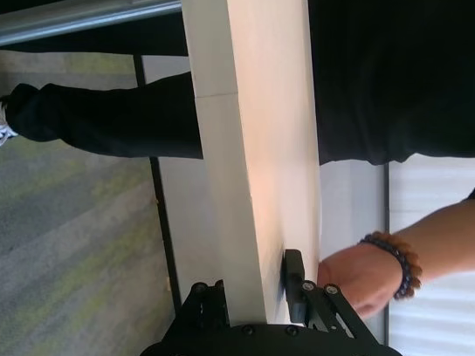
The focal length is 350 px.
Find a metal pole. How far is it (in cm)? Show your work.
Location: (142, 1)
Edge pixels: (64, 1), (71, 31)
Apparent size = sqrt((71 - 64)**2 + (31 - 1)**2) = 31 px
Physical size ~ 2.7 cm
Depth = focal length * physical size / apparent size = 350 * 2.7 / 31 = 30.5 cm
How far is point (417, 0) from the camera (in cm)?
42.7
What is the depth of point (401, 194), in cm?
130.5
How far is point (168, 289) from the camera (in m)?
1.687
